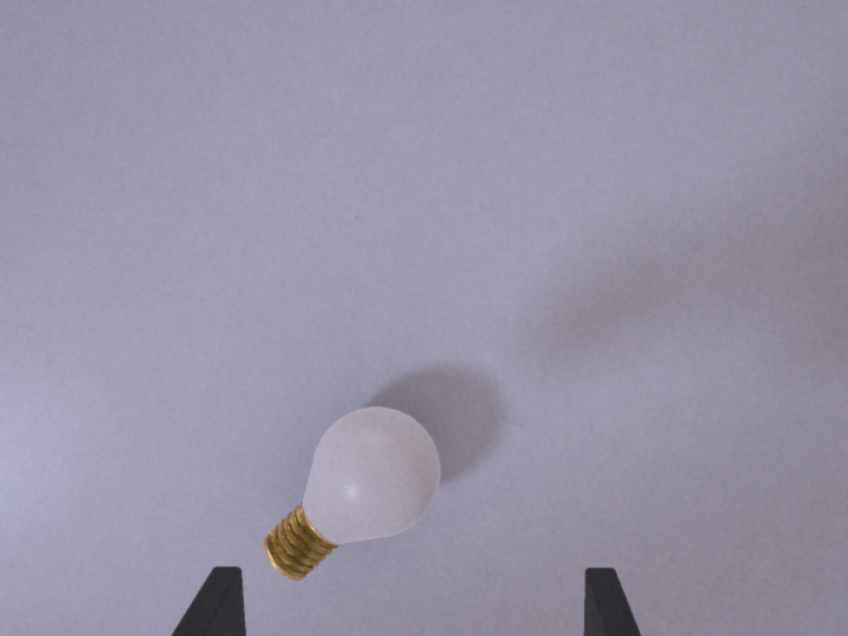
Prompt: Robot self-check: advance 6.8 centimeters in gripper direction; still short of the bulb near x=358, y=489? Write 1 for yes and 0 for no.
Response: 0

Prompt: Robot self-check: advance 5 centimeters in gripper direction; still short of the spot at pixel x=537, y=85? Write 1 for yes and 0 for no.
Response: 1

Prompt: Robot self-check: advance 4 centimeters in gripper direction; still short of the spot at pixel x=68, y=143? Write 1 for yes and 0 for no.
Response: 1

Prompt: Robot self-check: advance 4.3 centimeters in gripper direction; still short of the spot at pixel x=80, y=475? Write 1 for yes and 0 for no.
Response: 1

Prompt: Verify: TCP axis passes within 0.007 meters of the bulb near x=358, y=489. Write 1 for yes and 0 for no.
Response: 0

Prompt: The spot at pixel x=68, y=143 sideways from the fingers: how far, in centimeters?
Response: Left by 10.7 centimeters.

